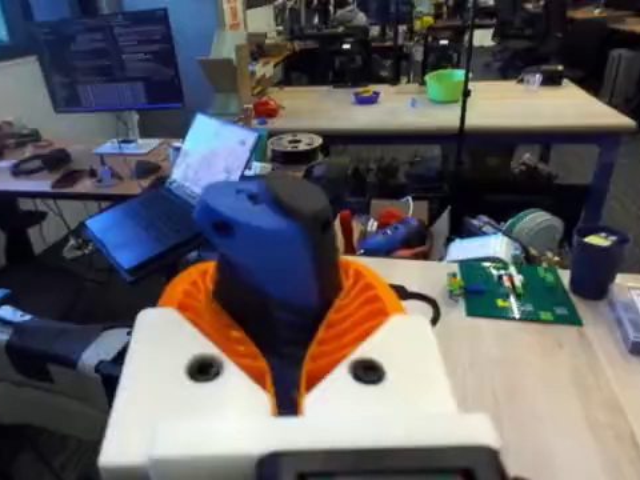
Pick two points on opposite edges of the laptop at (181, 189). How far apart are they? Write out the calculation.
Real size ≈ 41.9 cm
Opposite edges: (110, 259), (246, 128)
Size in the image = sqrt((246 - 110)^2 + (259 - 128)^2) = 189 px
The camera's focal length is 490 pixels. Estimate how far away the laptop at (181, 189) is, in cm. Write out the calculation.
Depth = focal length * real size / size in the image = 490 * 41.9 / 189 = 108.6 cm
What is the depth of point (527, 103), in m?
2.152
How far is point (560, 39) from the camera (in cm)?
425.9
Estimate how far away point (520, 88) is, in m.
2.374
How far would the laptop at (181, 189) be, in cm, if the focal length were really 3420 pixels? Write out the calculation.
Depth = focal length * real size / size in the image = 3420 * 41.9 / 189 = 758.2 cm
